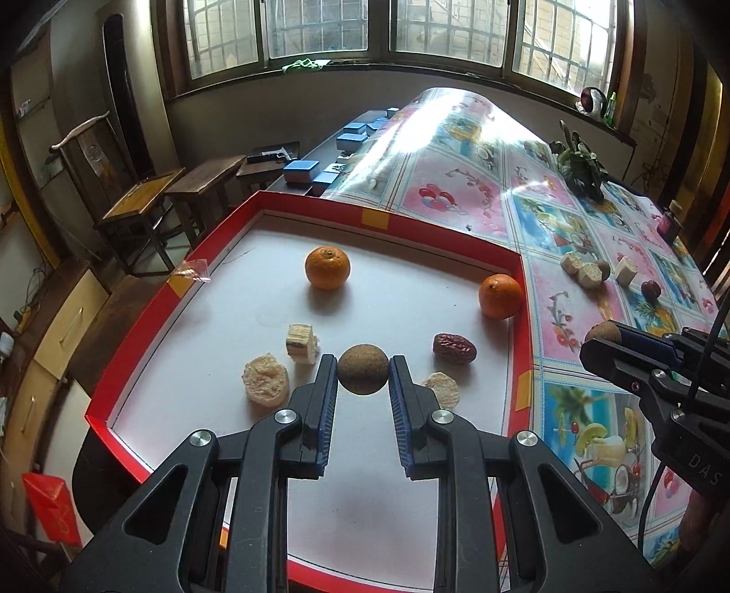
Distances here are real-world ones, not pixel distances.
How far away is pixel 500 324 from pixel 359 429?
0.134 meters

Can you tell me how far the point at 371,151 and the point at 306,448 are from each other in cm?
35.7

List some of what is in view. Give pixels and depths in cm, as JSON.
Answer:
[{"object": "round brown fruit", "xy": [363, 368], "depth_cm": 11.2}, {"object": "red date", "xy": [454, 348], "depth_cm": 16.9}, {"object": "red-rimmed tray", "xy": [315, 201], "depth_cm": 25.2}]

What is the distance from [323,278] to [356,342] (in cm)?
5.1

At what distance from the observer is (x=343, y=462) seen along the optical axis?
0.137 metres

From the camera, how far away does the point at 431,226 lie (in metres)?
0.233

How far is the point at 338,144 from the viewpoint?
382mm

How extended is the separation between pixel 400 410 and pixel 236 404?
0.117m

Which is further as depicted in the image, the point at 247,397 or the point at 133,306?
the point at 133,306

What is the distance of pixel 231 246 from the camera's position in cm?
24.2

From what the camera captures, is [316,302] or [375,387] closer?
[375,387]

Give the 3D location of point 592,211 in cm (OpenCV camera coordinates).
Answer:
(39.7, -14.8, 34.5)

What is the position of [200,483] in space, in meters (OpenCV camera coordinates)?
(-0.040, 0.045, 0.049)

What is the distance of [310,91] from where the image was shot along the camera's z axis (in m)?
1.087

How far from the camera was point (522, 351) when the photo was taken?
0.167 meters

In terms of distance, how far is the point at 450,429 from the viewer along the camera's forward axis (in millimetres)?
73

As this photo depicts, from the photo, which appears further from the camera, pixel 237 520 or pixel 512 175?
pixel 512 175

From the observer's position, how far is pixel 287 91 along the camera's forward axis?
1097 mm
